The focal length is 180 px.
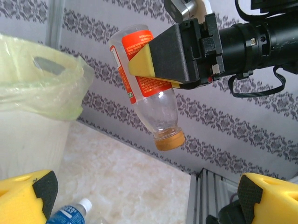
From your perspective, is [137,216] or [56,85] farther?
[137,216]

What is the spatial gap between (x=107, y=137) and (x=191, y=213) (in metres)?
0.379

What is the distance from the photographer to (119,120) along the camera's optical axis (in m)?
0.755

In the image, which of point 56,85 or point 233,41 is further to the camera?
point 56,85

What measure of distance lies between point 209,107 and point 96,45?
46.6cm

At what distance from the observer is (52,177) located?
0.293ft

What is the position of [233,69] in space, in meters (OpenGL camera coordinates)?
(0.103, 0.051, -0.212)

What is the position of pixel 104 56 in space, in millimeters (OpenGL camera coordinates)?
(-154, 210, -682)

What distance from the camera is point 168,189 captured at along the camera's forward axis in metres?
0.560

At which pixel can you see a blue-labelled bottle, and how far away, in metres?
(70, 216), 0.336 metres

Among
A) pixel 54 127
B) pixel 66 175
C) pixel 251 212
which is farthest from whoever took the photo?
pixel 66 175

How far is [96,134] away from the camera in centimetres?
68.7

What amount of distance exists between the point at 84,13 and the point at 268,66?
642mm

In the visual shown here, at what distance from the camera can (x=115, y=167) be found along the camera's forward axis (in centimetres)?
57.2

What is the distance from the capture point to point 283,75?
0.536 m

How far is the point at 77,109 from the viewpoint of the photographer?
0.326 metres

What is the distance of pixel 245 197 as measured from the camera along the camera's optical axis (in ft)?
0.289

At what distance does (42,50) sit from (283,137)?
29.23 inches
